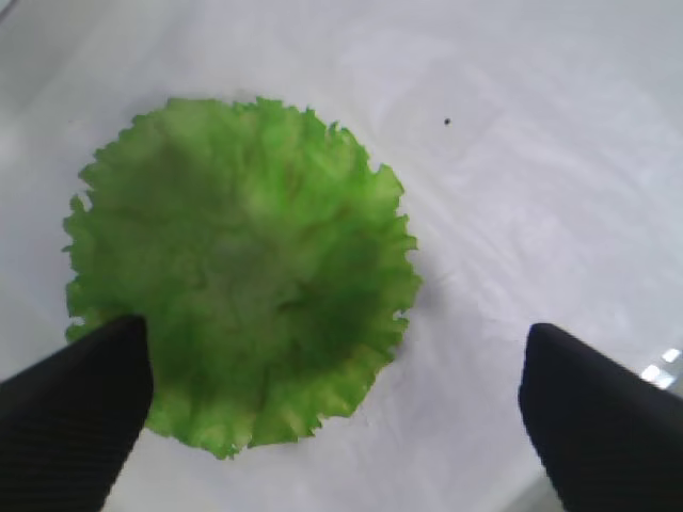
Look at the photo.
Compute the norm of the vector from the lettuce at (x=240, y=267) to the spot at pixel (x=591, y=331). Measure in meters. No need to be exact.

about 0.12 m

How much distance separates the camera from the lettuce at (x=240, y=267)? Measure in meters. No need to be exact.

about 0.17 m

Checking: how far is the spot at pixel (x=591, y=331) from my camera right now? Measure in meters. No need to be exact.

about 0.18 m

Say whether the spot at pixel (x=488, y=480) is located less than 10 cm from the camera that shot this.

nope

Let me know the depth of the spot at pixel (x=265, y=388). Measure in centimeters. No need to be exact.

about 17 cm

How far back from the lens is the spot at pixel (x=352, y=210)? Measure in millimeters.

about 165 mm

